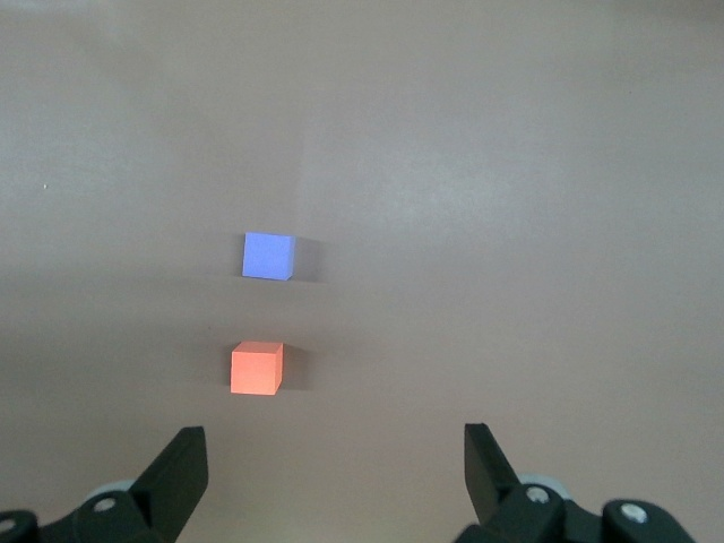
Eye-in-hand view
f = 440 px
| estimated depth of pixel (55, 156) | 0.635 m |
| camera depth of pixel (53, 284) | 0.658 m |
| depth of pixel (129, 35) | 0.617 m |
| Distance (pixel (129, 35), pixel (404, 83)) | 0.397 m |
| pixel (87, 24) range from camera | 0.614 m |
